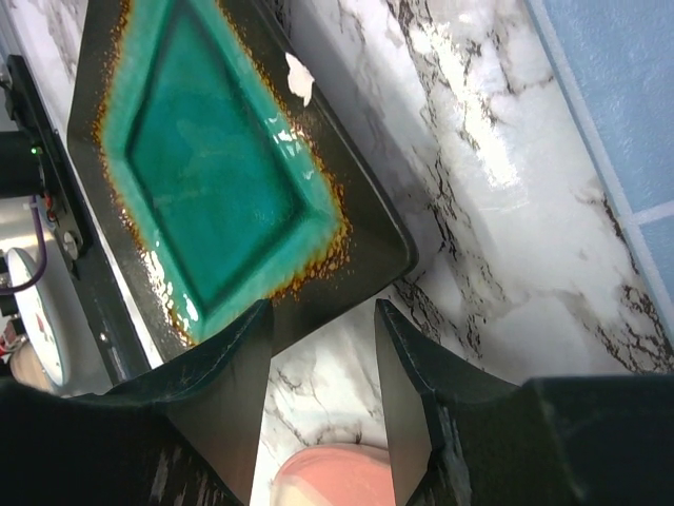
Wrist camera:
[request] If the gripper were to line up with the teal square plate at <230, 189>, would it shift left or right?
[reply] I'm going with left.
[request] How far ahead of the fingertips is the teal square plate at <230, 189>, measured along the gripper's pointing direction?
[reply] 6.8 cm from the fingertips.
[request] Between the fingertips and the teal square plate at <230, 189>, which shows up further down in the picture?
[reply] The fingertips are further down in the picture.
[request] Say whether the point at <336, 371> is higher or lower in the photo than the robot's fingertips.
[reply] In the photo, the point at <336, 371> appears lower than the robot's fingertips.
